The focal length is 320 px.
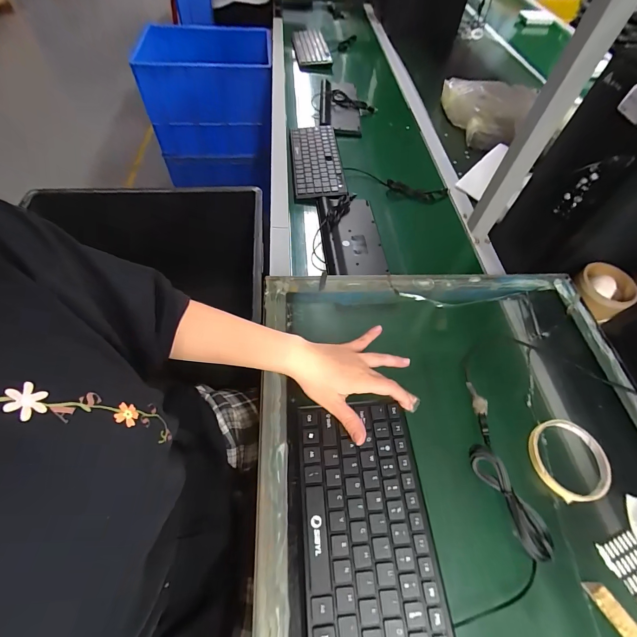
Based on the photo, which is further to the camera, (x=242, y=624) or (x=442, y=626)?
(x=242, y=624)

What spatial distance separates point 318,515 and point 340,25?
79.16 inches

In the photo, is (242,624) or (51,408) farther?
(242,624)

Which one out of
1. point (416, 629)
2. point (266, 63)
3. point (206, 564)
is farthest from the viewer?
point (266, 63)

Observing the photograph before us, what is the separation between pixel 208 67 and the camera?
1.14 metres

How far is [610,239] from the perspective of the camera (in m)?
0.55

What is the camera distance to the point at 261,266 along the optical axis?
665 mm

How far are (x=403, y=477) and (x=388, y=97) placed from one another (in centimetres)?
99.4

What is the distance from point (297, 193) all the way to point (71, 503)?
2.302 ft

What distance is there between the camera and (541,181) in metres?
0.60

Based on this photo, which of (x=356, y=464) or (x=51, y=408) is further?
(x=356, y=464)

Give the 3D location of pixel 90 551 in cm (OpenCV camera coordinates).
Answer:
(-12.9, 13.2, 18.2)

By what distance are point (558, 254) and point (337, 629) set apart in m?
0.62

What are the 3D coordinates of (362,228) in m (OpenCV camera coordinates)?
(0.095, -0.197, 0.698)

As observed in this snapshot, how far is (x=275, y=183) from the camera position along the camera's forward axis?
1.44m

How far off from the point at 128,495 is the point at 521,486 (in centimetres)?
39.3

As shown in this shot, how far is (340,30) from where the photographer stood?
1.55m

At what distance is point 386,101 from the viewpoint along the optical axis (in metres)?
0.93

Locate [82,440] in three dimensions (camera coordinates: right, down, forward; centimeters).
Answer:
(-14.1, 7.3, 19.2)

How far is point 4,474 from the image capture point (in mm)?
157

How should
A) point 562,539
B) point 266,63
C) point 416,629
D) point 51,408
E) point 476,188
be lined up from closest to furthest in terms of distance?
point 51,408, point 416,629, point 562,539, point 476,188, point 266,63

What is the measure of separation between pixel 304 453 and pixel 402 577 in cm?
13.6

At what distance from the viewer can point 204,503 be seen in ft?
1.35
